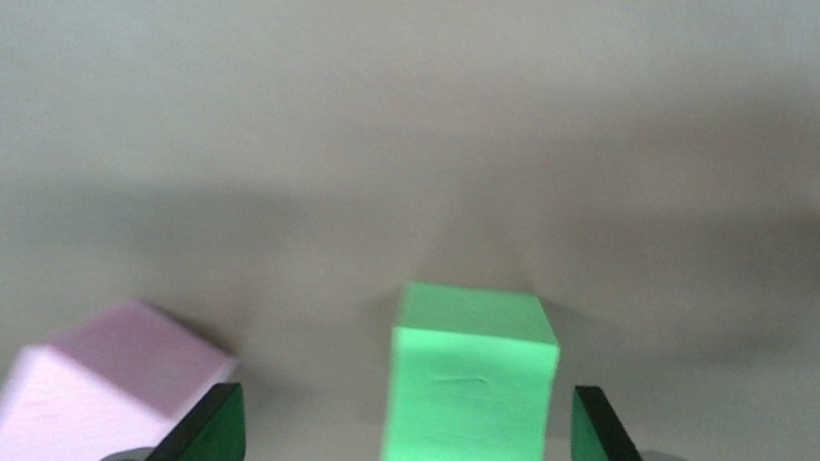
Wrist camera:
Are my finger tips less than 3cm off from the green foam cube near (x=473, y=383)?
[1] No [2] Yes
[1] No
